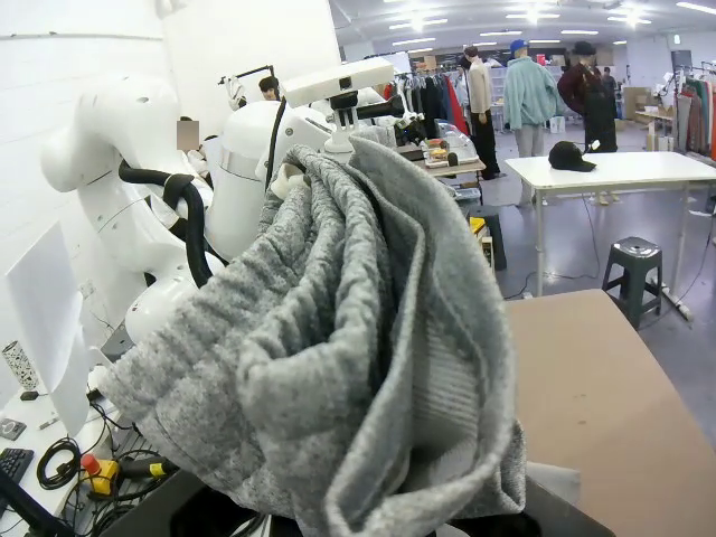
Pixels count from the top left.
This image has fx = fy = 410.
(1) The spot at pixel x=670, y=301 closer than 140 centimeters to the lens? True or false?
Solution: false
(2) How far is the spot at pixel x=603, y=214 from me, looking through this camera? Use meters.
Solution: 3.406 meters
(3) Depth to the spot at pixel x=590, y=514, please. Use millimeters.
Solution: 379 millimeters
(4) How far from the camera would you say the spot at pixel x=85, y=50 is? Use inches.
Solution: 100.2 inches
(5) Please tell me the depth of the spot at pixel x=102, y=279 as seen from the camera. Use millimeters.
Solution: 2871 millimeters
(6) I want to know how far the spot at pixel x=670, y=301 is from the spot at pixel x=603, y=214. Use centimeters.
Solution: 168.6 centimeters
